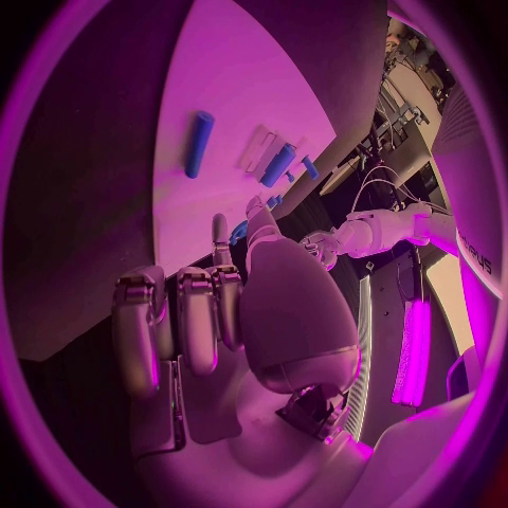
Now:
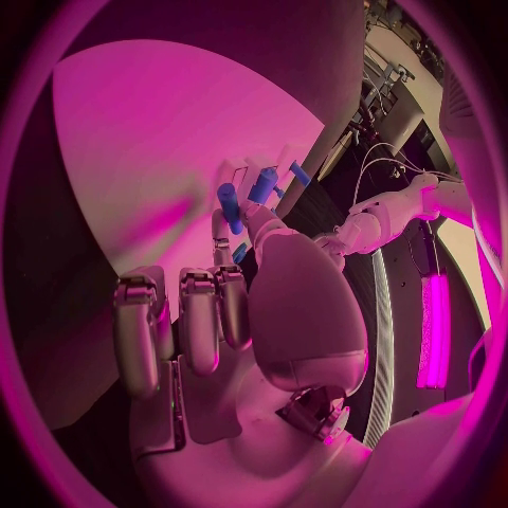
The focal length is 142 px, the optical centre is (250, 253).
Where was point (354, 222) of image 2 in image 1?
[349, 224]
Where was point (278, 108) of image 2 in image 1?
[306, 102]
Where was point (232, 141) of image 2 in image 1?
[270, 111]
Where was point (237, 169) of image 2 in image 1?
[270, 133]
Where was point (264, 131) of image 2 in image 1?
[292, 116]
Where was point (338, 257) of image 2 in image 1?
[331, 255]
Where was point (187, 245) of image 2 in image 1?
[211, 186]
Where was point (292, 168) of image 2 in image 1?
[305, 161]
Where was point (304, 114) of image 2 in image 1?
[322, 117]
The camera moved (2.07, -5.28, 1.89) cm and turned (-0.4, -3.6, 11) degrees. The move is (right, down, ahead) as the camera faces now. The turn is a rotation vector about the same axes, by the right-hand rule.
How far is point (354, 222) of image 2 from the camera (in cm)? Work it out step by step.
In image 1: (349, 224)
Lens distortion: too large to triangulate
Depth by eye ≈ 29.8 cm
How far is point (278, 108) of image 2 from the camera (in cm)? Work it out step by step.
In image 1: (306, 102)
Lens distortion: too large to triangulate
Depth by eye ≈ 11.2 cm
